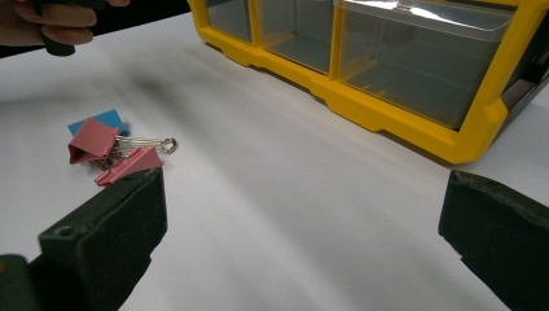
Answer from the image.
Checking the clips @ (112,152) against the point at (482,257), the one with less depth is the point at (482,257).
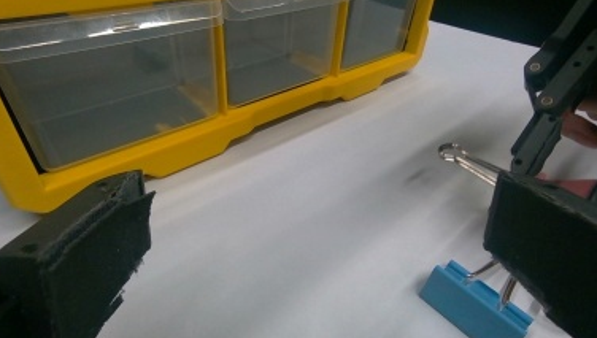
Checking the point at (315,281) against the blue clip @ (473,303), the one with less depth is the blue clip @ (473,303).
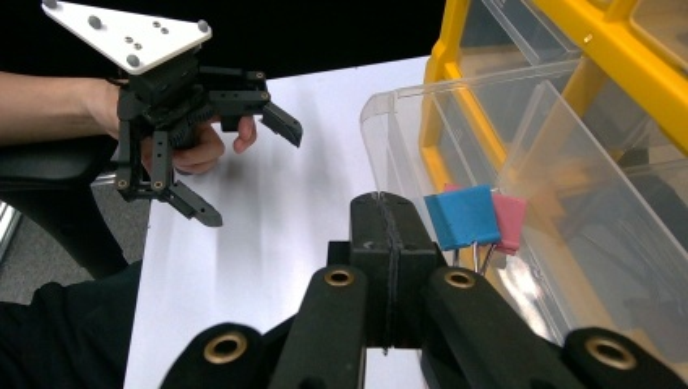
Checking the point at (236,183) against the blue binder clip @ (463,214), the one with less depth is the blue binder clip @ (463,214).
